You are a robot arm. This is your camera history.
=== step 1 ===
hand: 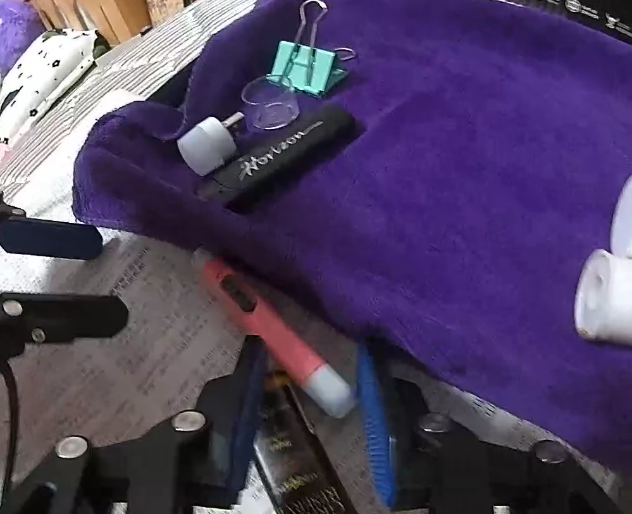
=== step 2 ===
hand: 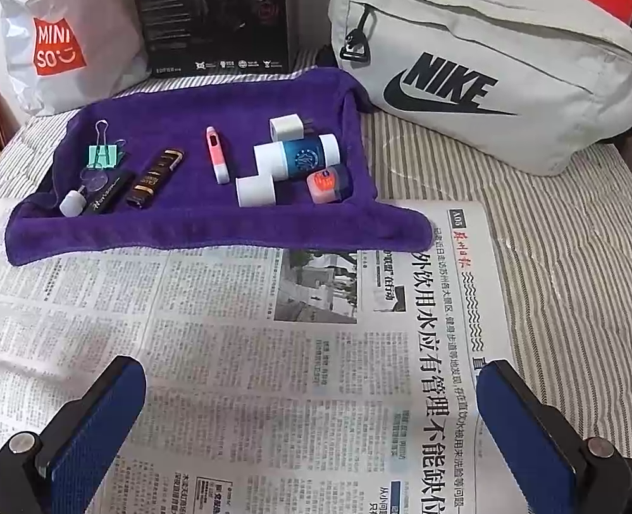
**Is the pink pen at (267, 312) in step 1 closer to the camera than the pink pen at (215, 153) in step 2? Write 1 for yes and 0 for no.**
1

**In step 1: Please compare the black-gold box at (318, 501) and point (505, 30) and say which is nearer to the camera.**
black-gold box at (318, 501)

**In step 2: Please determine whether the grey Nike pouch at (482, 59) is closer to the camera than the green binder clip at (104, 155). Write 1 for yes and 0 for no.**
1

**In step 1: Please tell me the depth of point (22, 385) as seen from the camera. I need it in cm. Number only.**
14.3

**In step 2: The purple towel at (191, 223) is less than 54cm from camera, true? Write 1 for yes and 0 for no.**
1

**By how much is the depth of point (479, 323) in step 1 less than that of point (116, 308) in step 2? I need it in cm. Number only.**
16.2

